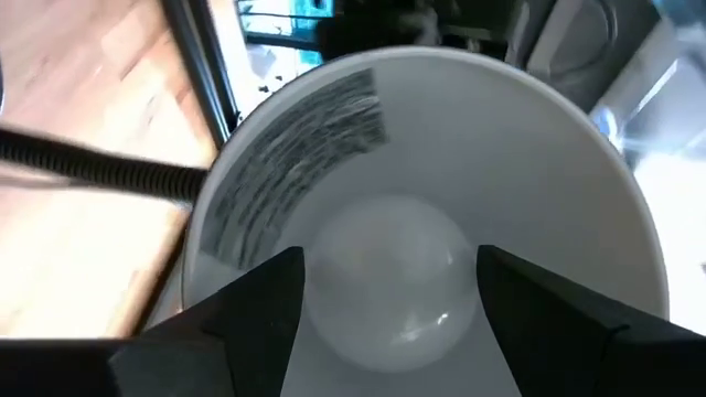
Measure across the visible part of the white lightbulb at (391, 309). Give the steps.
True size ≈ 7.1 cm
Edges: (391, 196), (391, 372)
Apparent size = 372 - 196 = 176 px
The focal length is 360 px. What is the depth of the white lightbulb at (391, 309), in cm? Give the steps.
Distance = focal length * true size / apparent size = 360 * 7.1 / 176 = 14.5 cm
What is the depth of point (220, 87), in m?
0.547
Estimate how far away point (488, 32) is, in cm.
20.5
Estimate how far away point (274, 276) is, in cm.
8.3
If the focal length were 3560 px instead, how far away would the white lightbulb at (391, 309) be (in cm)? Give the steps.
Distance = focal length * true size / apparent size = 3560 * 7.1 / 176 = 143.6 cm
